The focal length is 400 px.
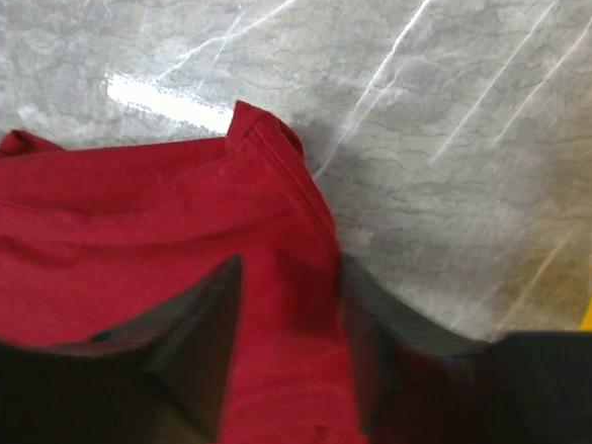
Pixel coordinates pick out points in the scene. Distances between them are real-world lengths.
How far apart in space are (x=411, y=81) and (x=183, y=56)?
0.11m

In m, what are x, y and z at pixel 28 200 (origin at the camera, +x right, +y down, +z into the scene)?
(-0.140, -0.011, 0.209)

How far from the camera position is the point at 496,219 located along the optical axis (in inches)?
7.11

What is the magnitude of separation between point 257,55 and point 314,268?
0.10 metres

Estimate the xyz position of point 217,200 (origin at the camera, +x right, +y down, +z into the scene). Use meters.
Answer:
(-0.036, -0.010, 0.182)

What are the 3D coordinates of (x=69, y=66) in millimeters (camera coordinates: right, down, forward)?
(-121, -83, 211)

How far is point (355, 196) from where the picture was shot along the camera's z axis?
7.57 inches

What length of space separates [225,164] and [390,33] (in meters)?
0.10

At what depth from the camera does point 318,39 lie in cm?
18.3

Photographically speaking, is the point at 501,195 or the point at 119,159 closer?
the point at 501,195

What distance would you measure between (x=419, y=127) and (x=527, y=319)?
0.341 ft

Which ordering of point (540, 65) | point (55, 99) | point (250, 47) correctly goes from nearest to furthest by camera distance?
1. point (540, 65)
2. point (250, 47)
3. point (55, 99)

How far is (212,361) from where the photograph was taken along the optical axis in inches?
3.81

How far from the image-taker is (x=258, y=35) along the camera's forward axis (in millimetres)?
188

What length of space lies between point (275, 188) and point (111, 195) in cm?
9.1

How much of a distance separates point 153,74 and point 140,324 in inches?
6.19

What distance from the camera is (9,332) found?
23.7 centimetres

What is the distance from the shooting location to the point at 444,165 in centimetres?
18.1

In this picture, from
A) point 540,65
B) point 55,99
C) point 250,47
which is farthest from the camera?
point 55,99

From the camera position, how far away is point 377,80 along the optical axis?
181 millimetres

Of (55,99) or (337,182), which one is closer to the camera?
(337,182)

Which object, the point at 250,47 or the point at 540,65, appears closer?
the point at 540,65

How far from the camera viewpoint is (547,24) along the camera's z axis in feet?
0.53
